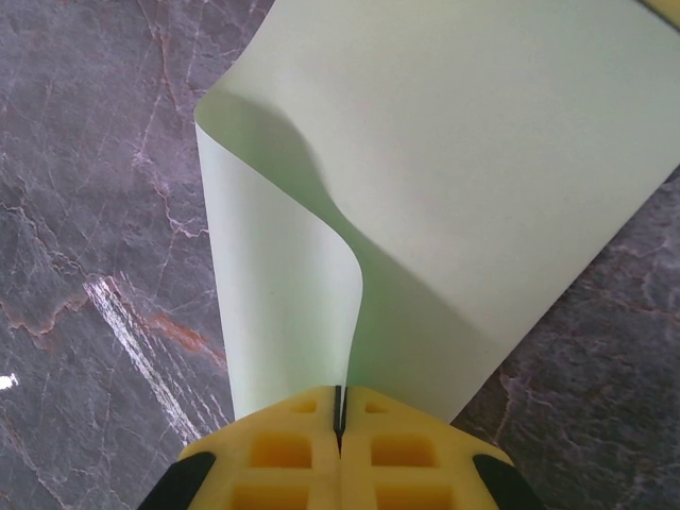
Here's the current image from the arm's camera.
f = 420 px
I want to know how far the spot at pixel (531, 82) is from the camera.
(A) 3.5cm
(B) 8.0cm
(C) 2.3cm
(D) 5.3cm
(B)
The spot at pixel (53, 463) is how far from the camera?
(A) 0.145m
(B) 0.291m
(A)
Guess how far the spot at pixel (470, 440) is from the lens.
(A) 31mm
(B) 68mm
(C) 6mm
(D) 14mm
(B)
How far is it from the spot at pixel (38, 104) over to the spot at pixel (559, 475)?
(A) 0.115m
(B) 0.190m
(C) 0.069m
(B)
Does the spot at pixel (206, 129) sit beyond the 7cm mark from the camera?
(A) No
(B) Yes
(B)
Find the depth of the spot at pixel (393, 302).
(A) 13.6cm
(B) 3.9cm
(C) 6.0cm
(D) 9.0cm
(D)
